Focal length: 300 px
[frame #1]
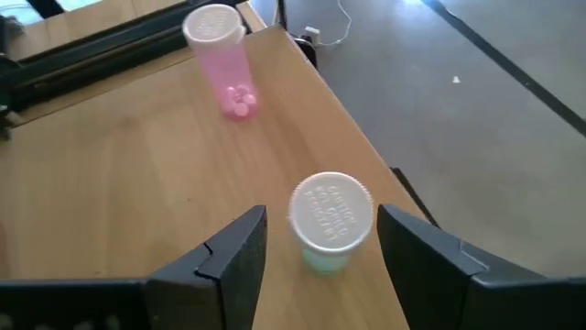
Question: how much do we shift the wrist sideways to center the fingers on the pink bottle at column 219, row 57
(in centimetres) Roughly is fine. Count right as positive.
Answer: -5

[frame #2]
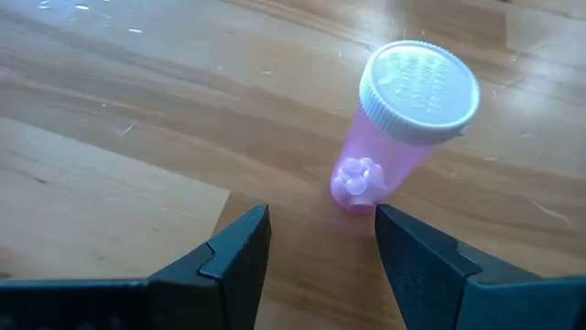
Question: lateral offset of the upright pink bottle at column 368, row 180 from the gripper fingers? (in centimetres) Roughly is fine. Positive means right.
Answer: +1

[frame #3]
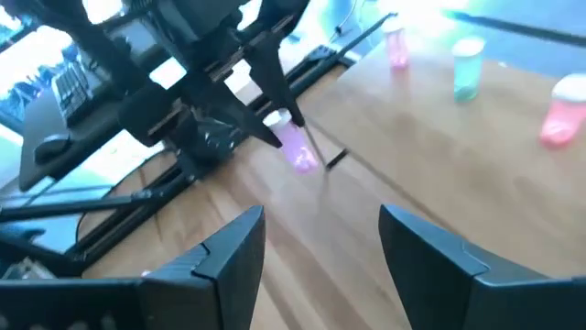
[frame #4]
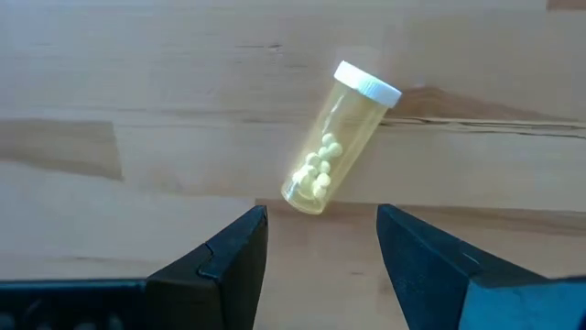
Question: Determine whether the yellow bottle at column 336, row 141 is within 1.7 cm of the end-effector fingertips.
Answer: nope

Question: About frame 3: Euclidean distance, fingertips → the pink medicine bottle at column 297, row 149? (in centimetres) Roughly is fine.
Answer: 18

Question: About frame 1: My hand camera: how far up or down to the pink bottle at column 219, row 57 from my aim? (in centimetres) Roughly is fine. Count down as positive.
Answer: -5

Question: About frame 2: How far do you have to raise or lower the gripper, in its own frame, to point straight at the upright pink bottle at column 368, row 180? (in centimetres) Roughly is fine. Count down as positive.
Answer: -2

